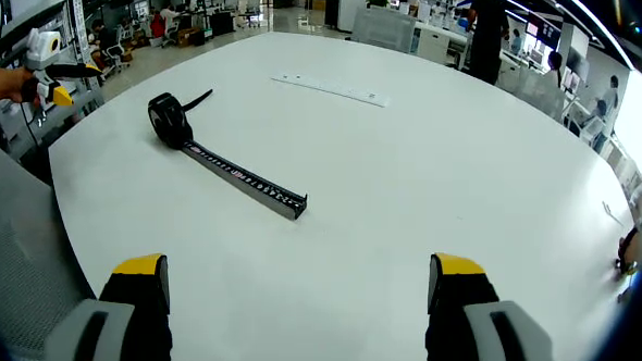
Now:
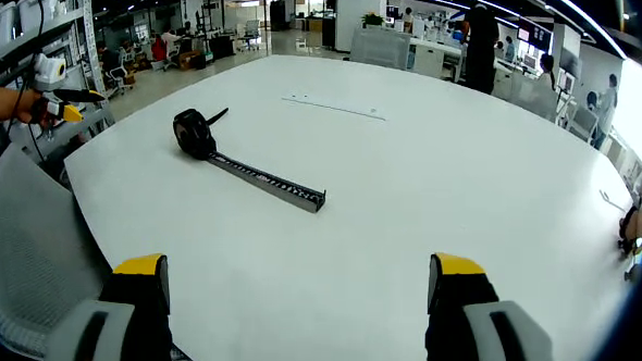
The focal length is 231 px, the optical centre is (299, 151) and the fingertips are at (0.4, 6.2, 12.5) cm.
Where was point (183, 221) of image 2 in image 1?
[150, 222]
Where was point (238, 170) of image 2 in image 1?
[213, 163]
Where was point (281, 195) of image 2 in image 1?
[256, 196]
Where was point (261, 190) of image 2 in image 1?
[235, 189]
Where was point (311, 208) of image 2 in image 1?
[290, 214]
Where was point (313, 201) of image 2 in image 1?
[292, 206]
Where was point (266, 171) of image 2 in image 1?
[241, 165]
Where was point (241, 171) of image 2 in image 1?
[215, 164]
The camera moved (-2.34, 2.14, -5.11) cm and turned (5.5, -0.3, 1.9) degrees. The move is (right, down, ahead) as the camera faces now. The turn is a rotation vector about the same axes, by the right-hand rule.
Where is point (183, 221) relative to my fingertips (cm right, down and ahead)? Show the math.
Same point in image 1: (150, 222)
Lens distortion: too large to triangulate
Estimated depth ≈ 28.6 cm
Right of the camera ≈ -16.4 cm
Down from the camera ≈ 9.9 cm
Offset = (right, down, depth) − fingertips = (-16.4, 9.9, 28.6) − (0.4, 6.2, 12.5) = (-16.8, 3.7, 16.1) cm
Between the fingers? no
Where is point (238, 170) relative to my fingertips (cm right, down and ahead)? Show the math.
Same point in image 1: (213, 163)
Lens distortion: too large to triangulate
Estimated depth ≈ 36.9 cm
Right of the camera ≈ -10.0 cm
Down from the camera ≈ 3.1 cm
Offset = (right, down, depth) − fingertips = (-10.0, 3.1, 36.9) − (0.4, 6.2, 12.5) = (-10.4, -3.1, 24.4) cm
Between the fingers? no
